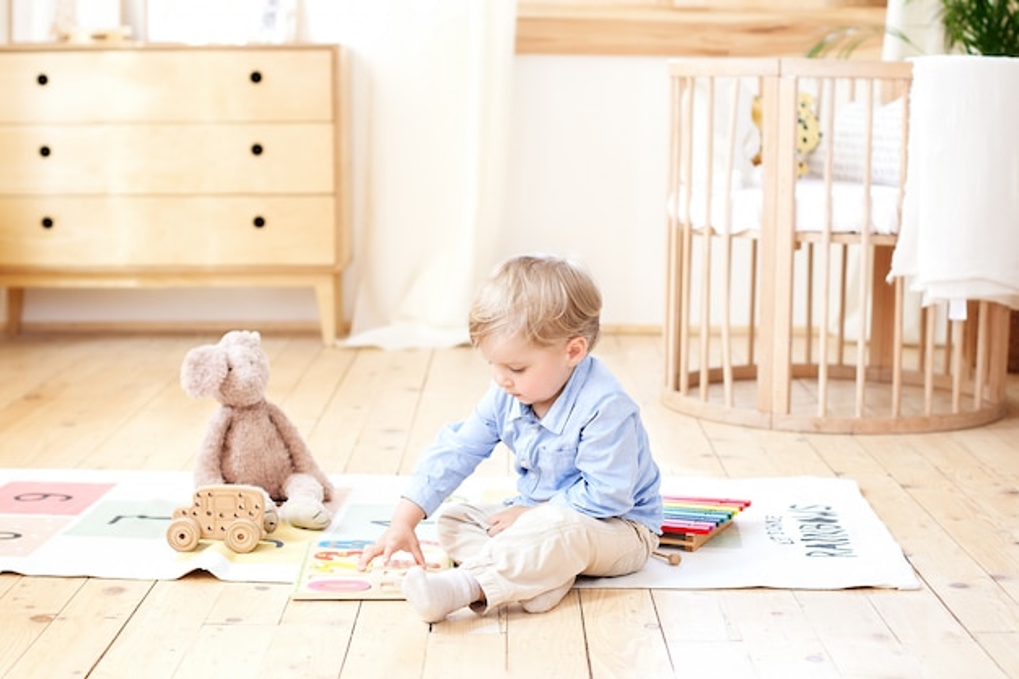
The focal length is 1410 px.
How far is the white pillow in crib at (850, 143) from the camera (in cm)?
298.0
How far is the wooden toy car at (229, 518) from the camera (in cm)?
193.0
